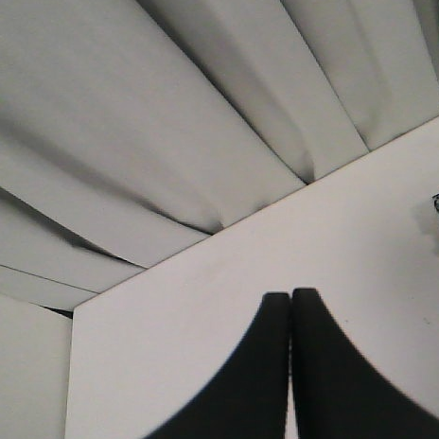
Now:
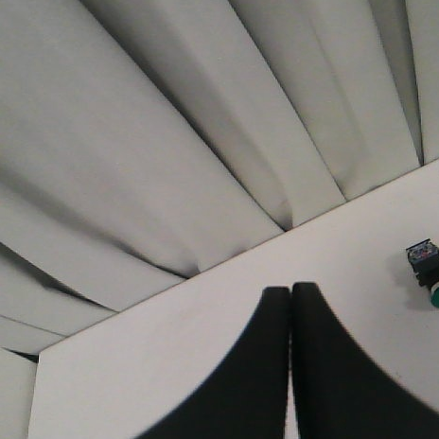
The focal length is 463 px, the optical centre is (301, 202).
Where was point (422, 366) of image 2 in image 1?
out of view
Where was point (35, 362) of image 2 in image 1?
[70, 319]
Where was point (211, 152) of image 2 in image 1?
[229, 103]
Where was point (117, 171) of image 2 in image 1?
[135, 126]
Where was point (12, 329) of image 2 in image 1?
[45, 288]
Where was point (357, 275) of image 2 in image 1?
[382, 225]
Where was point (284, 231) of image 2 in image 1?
[306, 184]
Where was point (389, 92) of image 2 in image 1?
[413, 29]
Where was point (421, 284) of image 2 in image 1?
out of view
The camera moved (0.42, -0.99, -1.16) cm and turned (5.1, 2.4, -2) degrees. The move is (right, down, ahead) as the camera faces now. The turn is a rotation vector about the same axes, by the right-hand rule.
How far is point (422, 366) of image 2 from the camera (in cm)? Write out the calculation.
In image 1: out of view, so can't triangulate
Depth: about 50.4 cm
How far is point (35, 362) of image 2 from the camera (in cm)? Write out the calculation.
In image 1: (70, 319)
Lens distortion: small
Without the rotation = (70, 319) rotated by (-5.1, -2.4, 2) degrees = (34, 358)
Disparity in y = 358 - 362 = -4 px, too small to triangulate
Depth: about 72.6 cm
